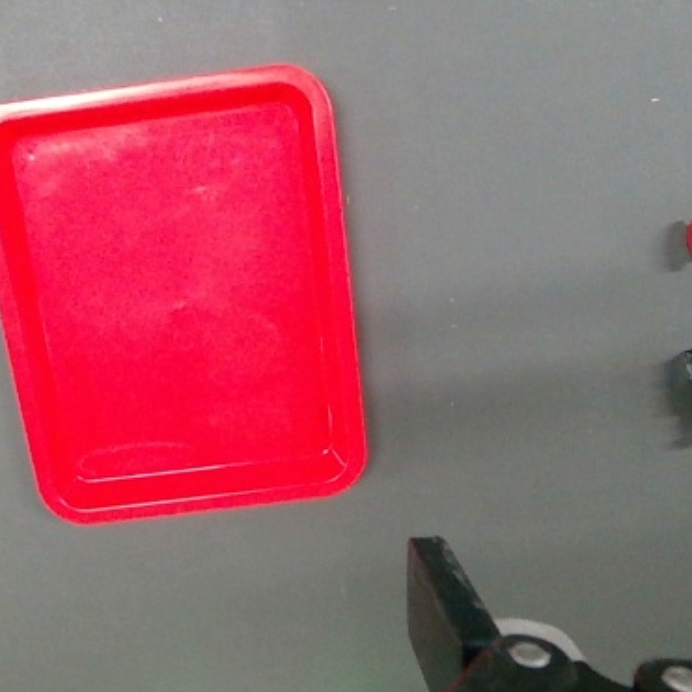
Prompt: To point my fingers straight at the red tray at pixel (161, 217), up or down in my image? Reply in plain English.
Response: In this camera frame, the fingers aim at the red tray at pixel (161, 217) once they move up.

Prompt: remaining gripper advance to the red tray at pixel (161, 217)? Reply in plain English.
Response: Counting only the direction the gripper points, the red tray at pixel (161, 217) is ahead of the jaw tips by 0.403 m.

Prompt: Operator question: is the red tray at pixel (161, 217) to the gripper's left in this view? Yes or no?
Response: yes

